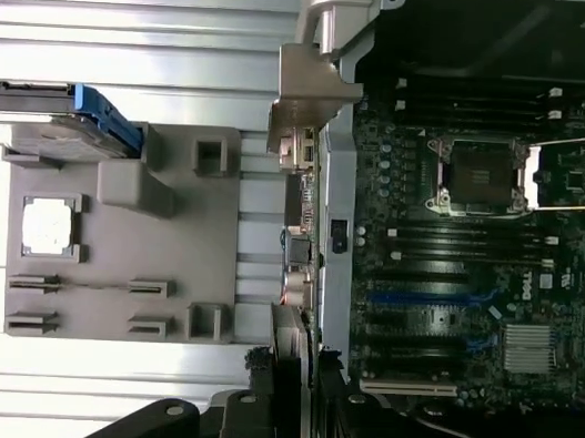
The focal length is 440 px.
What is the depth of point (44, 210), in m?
0.396
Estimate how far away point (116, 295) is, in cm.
40.8
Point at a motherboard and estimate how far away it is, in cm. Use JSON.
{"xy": [488, 289], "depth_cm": 40.4}
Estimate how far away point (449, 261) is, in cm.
40.3
